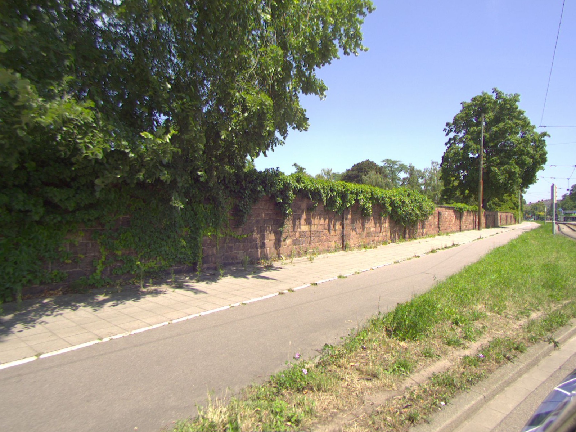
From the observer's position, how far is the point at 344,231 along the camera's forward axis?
13.4m

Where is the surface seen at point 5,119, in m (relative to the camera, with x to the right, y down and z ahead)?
(-2.99, -0.98, 3.69)

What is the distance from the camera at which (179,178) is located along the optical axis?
6459mm

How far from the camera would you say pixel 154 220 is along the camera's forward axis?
695 cm

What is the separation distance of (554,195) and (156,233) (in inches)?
996

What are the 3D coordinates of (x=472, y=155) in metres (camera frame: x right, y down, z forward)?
(25.30, -7.98, 49.75)

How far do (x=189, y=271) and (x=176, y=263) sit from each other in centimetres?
37

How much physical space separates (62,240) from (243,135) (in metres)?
3.44

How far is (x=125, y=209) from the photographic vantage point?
21.2ft

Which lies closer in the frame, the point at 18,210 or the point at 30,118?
the point at 30,118

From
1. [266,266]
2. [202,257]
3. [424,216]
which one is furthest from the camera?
[424,216]

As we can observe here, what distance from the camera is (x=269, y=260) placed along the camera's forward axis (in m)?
9.72

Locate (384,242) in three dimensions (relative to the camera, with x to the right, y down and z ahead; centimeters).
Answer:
(441, 116, 1652)

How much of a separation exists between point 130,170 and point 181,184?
1121 millimetres

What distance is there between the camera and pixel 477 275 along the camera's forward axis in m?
8.04

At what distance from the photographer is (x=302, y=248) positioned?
11.2 m

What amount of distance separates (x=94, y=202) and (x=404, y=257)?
9.28 metres

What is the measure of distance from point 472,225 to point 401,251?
922 inches

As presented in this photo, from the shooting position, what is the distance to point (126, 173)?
5.12 m

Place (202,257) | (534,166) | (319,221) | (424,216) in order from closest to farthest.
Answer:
1. (202,257)
2. (319,221)
3. (424,216)
4. (534,166)

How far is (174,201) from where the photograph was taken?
7.21 meters

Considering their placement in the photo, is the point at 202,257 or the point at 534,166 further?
the point at 534,166

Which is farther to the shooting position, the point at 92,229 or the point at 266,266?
the point at 266,266
